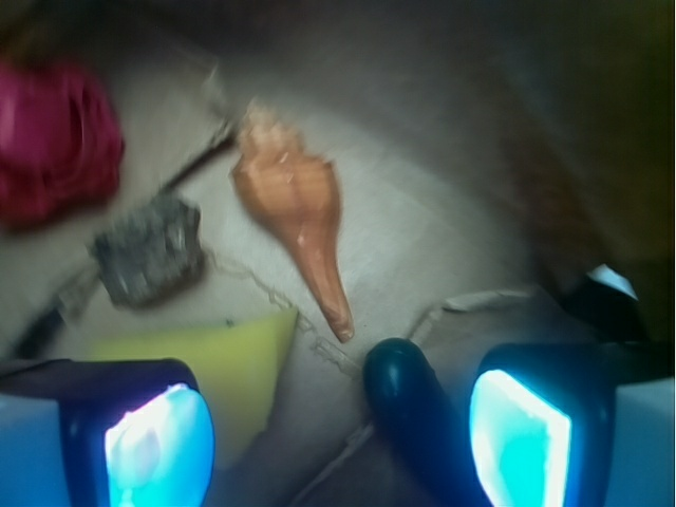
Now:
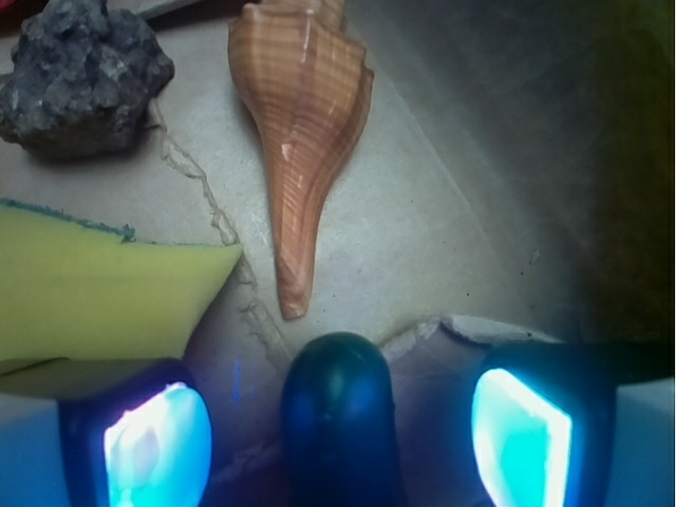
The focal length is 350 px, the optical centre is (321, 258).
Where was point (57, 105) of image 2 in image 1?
[158, 281]
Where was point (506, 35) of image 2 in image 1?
[409, 89]
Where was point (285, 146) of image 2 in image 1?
[300, 239]
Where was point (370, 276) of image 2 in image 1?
[385, 290]
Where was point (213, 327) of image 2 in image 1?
[300, 366]
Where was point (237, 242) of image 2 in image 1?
[291, 306]
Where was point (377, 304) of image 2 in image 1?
[397, 307]
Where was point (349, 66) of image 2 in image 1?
[317, 176]
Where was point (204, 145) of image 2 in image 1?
[242, 253]
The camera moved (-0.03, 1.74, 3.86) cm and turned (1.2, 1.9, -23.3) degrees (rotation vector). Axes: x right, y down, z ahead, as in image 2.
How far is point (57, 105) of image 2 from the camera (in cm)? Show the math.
In image 1: (158, 281)
Lens distortion: too large to triangulate
Depth ≈ 6.1 cm
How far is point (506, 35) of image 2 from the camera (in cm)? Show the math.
In image 1: (409, 89)
Lens distortion: too large to triangulate
Depth ≈ 8.6 cm
